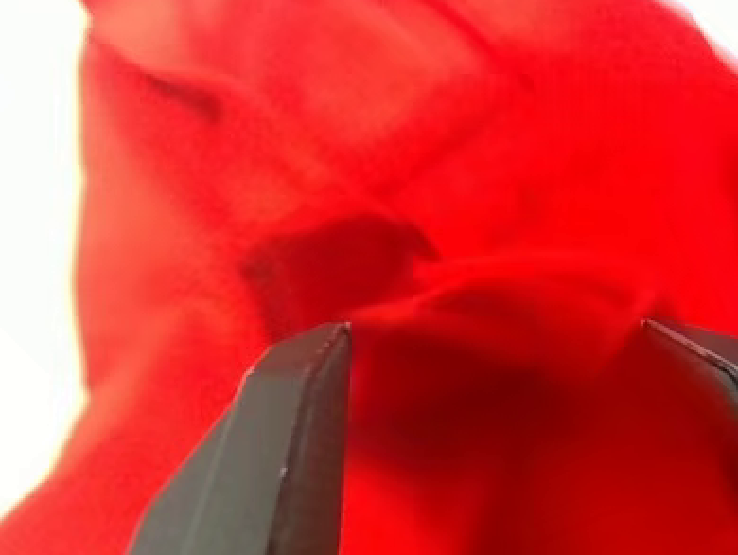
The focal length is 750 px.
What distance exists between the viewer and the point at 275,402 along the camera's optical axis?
76mm

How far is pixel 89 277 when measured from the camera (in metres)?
0.190

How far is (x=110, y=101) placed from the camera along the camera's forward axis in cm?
22.5

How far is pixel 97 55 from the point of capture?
0.240m

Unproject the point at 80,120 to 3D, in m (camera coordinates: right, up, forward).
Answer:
(-0.087, 0.047, 0.230)

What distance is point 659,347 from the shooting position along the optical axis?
9.0cm

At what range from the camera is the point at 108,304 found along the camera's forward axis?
0.178 metres

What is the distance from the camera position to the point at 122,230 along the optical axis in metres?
0.192

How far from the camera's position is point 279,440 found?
0.071 m

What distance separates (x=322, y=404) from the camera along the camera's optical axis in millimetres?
79
